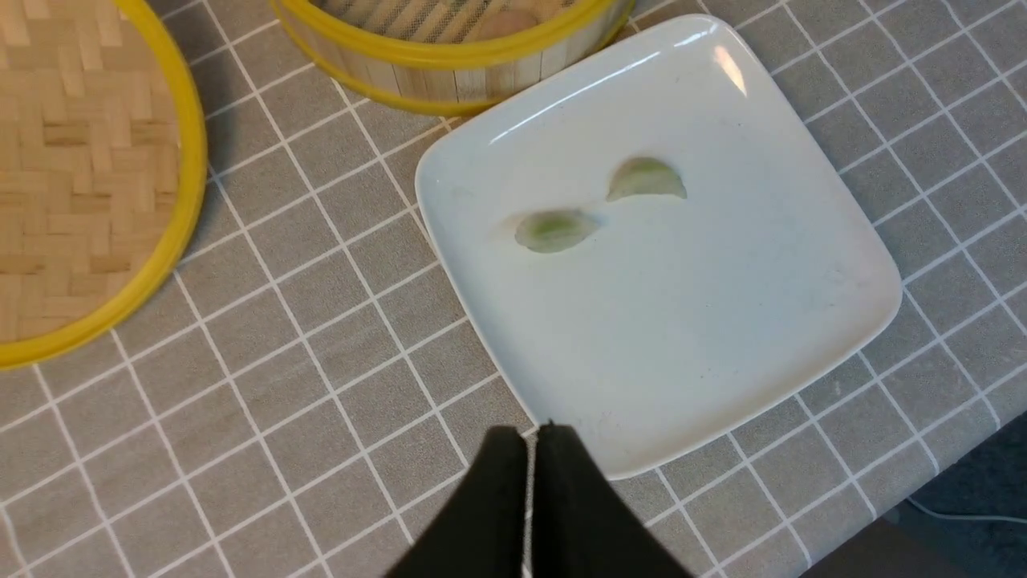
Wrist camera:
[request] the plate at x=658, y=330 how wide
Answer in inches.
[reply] 9.4 inches
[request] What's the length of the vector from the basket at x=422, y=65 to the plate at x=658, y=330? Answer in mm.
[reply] 206 millimeters
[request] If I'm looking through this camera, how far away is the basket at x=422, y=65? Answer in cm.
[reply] 40.7 centimeters
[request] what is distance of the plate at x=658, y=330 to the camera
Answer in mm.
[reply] 437 millimeters
